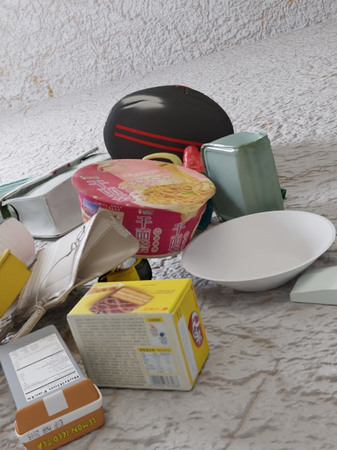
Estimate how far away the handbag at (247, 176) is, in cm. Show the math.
Edge pixels: (234, 133), (252, 214)
Real span across the view ≈ 11.2 cm
Span in pixels = √((252 − 234)² + (214 − 133)²) = 83 px
Focal length ≈ 620 px
Distance from the camera = focal length × real span / span in pixels = 620 × 11.2 / 83 = 83.7 cm
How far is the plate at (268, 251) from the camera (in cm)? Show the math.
Edge pixels: (182, 266), (336, 235)
Real span across the view ≈ 17.9 cm
Span in pixels = √((336 − 182)² + (266 − 235)²) = 157 px
Distance from the camera = focal length × real span / span in pixels = 620 × 17.9 / 157 = 70.7 cm
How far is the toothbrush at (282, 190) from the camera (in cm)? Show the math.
Edge pixels: (158, 158), (285, 197)
Real span across the view ≈ 19.6 cm
Span in pixels = √((285 − 158)² + (197 − 158)²) = 133 px
Distance from the camera = focal length × real span / span in pixels = 620 × 19.6 / 133 = 91.4 cm
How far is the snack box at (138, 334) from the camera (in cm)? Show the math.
Edge pixels: (72, 334), (206, 335)
Real span across the view ≈ 12.4 cm
Span in pixels = √((206 − 72)² + (335 − 334)²) = 134 px
Distance from the camera = focal length × real span / span in pixels = 620 × 12.4 / 134 = 57.4 cm
